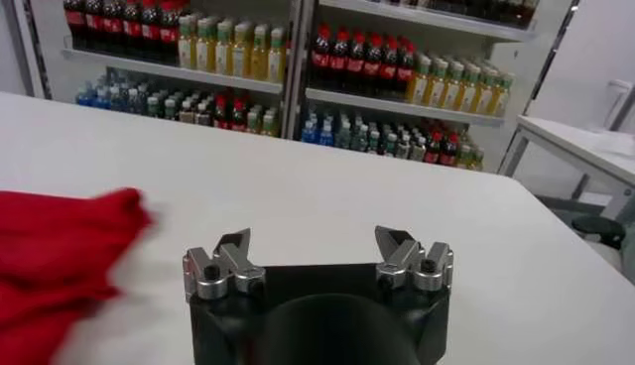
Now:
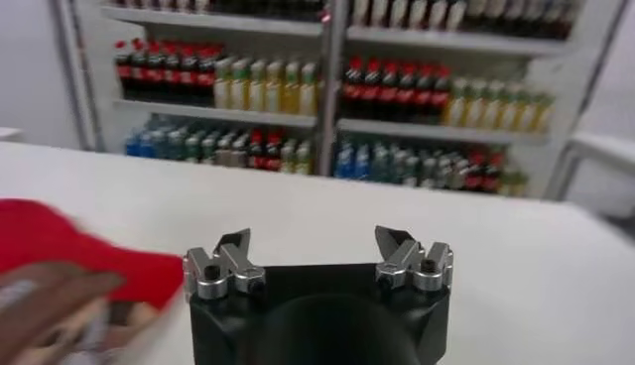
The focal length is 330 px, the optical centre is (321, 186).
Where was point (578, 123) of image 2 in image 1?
[528, 108]
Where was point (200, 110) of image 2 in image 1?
[162, 68]
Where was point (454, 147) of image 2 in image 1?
[416, 124]
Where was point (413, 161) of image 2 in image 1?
[376, 135]
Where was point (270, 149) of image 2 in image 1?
[235, 114]
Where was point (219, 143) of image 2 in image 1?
[182, 104]
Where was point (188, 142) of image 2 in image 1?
[148, 101]
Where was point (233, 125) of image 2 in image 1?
[197, 87]
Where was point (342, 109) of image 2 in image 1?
[309, 78]
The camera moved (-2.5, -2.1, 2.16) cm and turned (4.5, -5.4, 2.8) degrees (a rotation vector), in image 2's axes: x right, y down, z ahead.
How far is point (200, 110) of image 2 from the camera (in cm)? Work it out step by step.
Match in image 1: (162, 68)
Lens distortion: small
With the camera's turn undone = (162, 68) rotated by (-4.5, 5.4, -2.8) degrees = (197, 107)
Disparity in x = 197 - 200 = -3 px, too small to triangulate
Estimated depth: about 137.6 cm
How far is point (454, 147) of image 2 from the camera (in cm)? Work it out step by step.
Match in image 1: (416, 124)
Lens distortion: small
With the camera's turn undone = (416, 124) rotated by (-4.5, 5.4, -2.8) degrees = (447, 144)
Disparity in x = 447 - 454 = -7 px, too small to triangulate
Estimated depth: about 159.0 cm
